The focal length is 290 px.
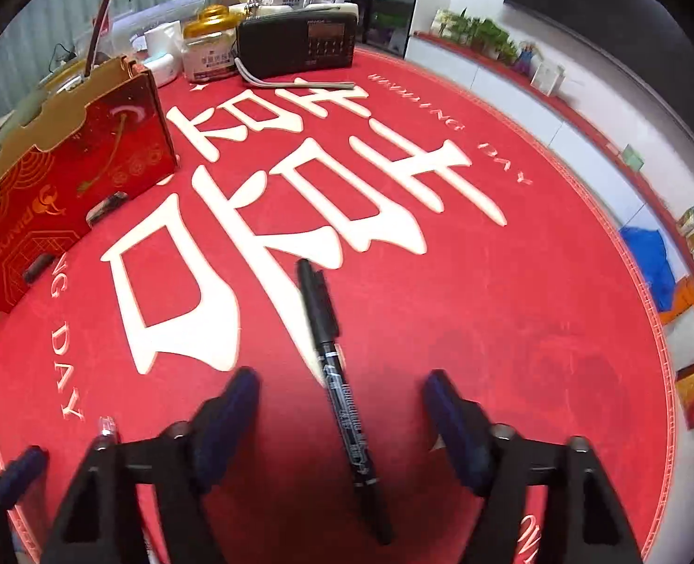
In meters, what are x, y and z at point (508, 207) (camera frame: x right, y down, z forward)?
(0.129, -0.061, 0.200)

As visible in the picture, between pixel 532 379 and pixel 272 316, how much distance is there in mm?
145

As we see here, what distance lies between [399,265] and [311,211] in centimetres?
6.2

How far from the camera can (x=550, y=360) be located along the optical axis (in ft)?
0.450

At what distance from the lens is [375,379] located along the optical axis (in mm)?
125

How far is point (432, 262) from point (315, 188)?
0.293ft

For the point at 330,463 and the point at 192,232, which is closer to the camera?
the point at 330,463

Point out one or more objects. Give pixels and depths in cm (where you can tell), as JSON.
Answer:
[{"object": "gold-lidded jar", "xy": [210, 48]}, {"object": "red round mat", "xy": [502, 305], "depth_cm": 15.2}, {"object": "black marker", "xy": [334, 375], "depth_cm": 11.7}]

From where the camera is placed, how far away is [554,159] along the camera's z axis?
27.3cm

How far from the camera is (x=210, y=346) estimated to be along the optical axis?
124 mm

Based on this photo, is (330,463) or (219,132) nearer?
(330,463)

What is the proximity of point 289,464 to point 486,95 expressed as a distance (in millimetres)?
1758

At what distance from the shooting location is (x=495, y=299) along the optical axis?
0.505 ft

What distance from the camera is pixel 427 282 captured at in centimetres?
15.5

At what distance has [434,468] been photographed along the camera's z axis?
105 mm

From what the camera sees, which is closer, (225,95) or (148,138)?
(148,138)

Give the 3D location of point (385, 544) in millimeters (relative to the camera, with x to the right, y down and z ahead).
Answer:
(17, 111, 84)

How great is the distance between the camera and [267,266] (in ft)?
0.490
